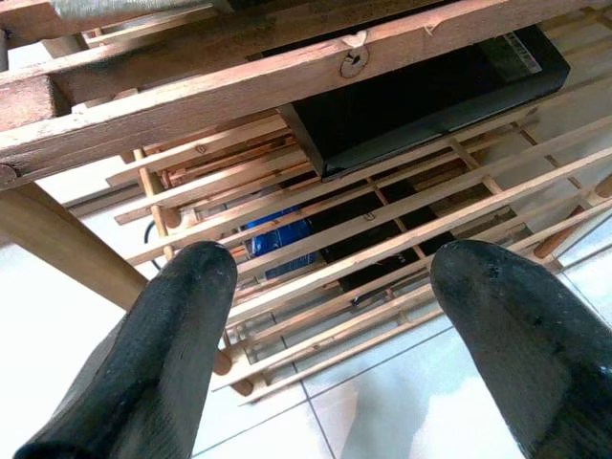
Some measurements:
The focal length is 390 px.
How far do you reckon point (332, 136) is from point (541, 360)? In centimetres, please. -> 26.6 cm
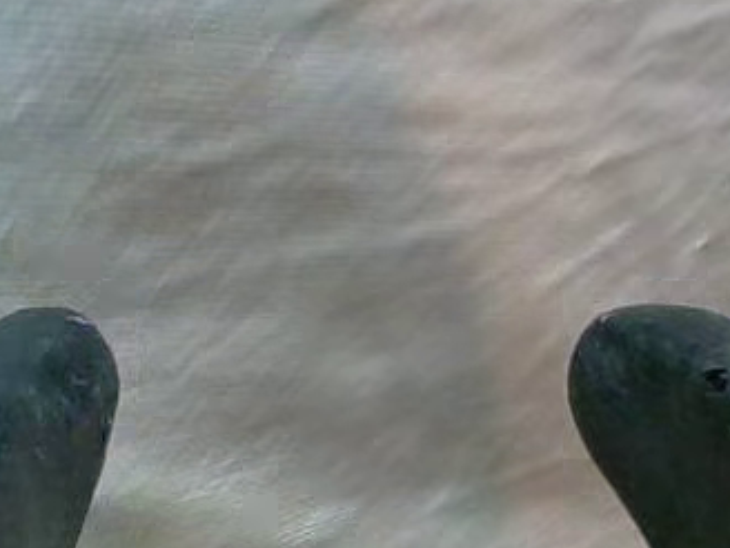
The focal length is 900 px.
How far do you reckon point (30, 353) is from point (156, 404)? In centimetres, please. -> 9.5 cm
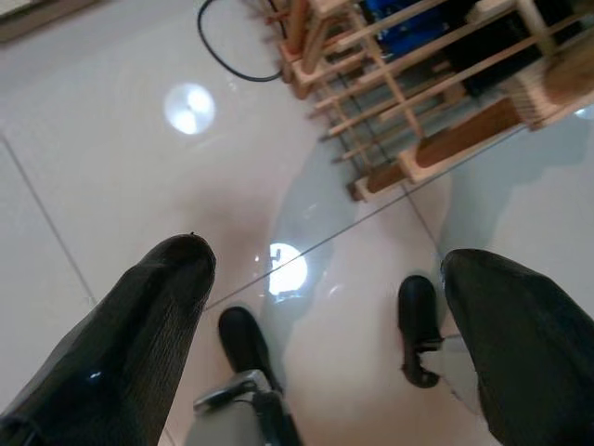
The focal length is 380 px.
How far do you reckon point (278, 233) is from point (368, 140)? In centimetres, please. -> 22.9 cm
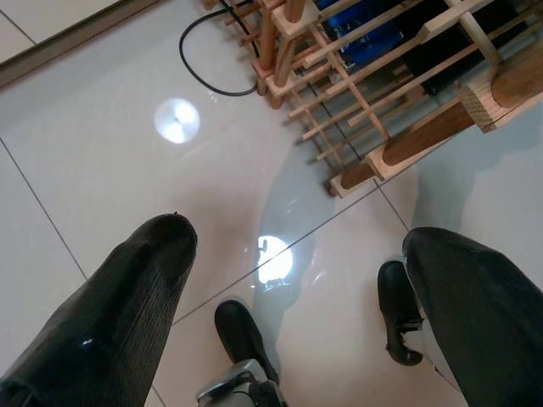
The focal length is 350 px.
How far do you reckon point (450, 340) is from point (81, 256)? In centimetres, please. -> 69.5 cm
